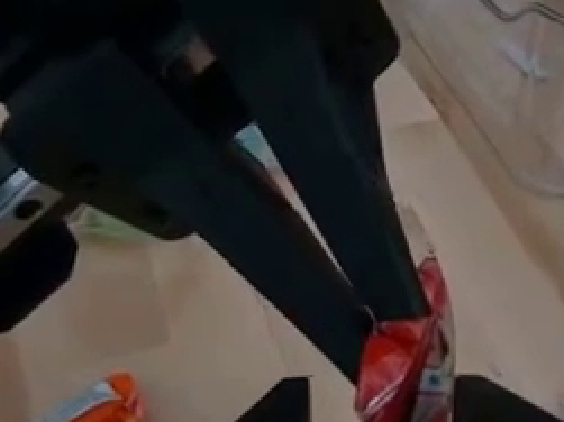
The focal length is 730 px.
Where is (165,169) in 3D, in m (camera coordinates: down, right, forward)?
(-0.007, -0.021, 0.134)

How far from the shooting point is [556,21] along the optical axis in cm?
31.5

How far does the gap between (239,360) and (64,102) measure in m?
0.21

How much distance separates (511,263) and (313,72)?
0.846 ft

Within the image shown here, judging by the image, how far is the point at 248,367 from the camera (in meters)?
0.32

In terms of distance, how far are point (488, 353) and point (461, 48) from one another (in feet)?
0.80

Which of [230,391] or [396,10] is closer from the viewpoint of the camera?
[230,391]

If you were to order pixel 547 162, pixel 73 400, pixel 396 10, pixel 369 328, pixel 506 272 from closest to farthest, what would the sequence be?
pixel 369 328 → pixel 73 400 → pixel 506 272 → pixel 547 162 → pixel 396 10

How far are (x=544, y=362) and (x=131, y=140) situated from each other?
0.795 feet

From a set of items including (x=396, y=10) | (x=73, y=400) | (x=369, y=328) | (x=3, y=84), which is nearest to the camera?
(x=369, y=328)

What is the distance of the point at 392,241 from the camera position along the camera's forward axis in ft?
0.39

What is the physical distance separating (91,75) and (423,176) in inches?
11.61

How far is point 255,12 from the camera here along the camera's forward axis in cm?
12.7

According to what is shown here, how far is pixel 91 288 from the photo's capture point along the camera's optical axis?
36.4cm

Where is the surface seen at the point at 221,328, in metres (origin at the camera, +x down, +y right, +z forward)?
(0.056, -0.028, 0.340)

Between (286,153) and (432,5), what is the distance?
43.8 cm

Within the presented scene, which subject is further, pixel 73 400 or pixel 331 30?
pixel 73 400

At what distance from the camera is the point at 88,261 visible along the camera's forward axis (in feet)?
1.24

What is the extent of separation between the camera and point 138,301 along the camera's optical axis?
0.35 meters

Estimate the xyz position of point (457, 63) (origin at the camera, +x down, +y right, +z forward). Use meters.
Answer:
(-0.094, 0.113, 0.475)

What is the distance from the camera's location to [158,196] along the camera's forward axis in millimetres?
133

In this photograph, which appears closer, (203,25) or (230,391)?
(203,25)

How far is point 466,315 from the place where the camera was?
0.33m
